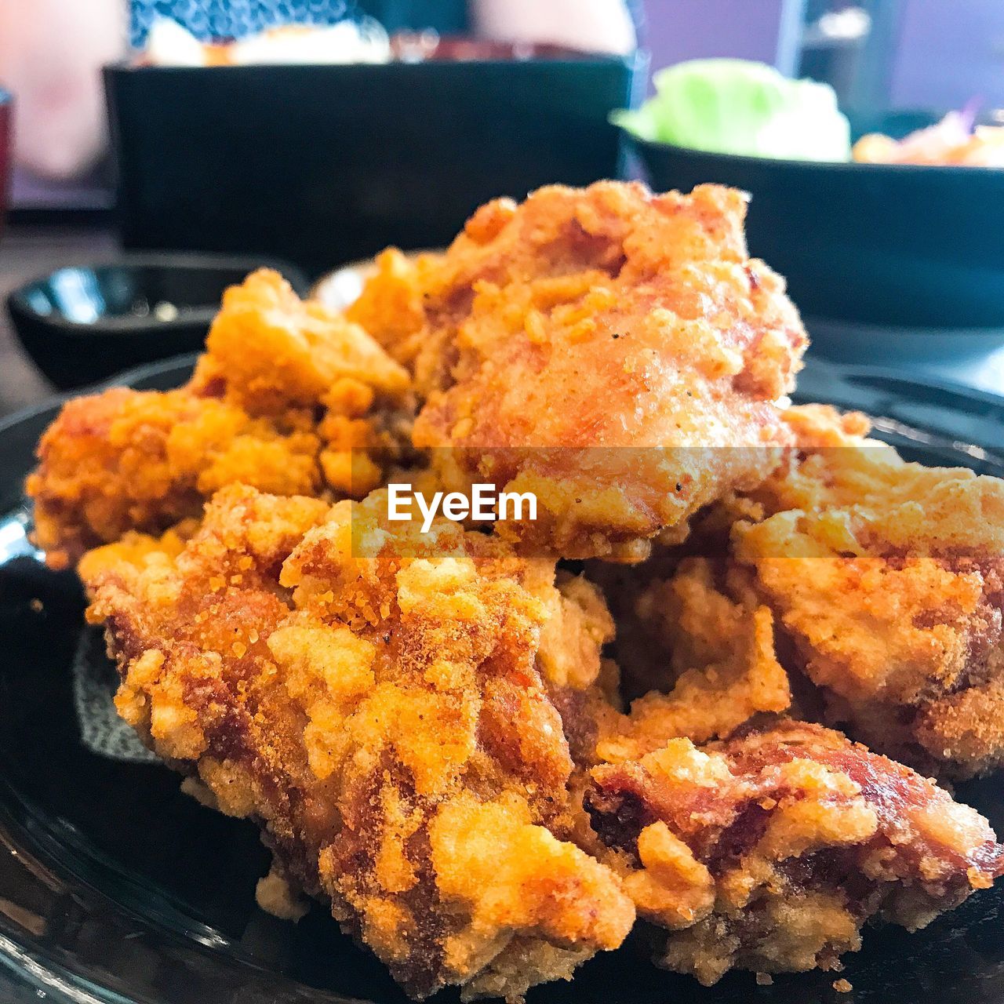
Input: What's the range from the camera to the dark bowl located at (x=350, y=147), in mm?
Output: Estimated at 426 mm.
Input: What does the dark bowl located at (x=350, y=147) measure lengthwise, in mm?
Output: 164 mm or so.
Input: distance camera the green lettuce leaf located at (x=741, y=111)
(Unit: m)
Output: Estimated at 0.411 m.
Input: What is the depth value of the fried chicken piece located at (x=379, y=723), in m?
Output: I'd say 0.188 m.
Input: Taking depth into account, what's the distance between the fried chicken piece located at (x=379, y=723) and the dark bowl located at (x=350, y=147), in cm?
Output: Around 28.0 cm.
